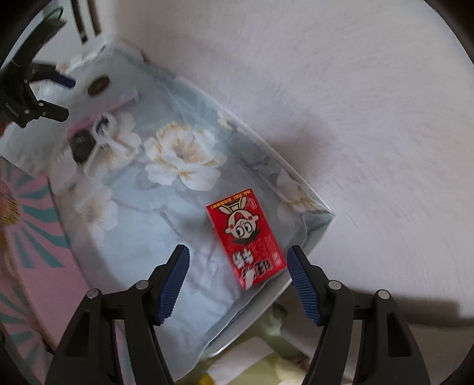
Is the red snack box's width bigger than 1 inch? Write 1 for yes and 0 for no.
1
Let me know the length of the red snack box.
~3.2 inches
